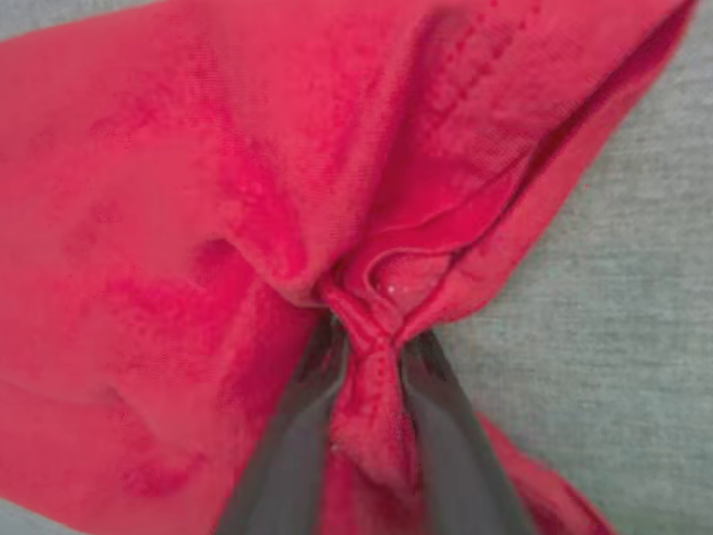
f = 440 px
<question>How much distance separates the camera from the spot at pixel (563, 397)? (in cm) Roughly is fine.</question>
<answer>Approx. 8 cm.</answer>
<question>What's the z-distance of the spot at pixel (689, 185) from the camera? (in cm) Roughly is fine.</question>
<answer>Approx. 7 cm.</answer>
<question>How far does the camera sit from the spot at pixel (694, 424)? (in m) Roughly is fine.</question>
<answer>Approx. 0.07 m.</answer>
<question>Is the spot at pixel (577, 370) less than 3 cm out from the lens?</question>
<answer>No.</answer>
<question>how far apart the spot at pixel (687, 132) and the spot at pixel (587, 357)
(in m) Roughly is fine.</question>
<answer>Approx. 0.04 m.</answer>
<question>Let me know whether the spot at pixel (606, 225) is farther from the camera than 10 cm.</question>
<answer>No.</answer>
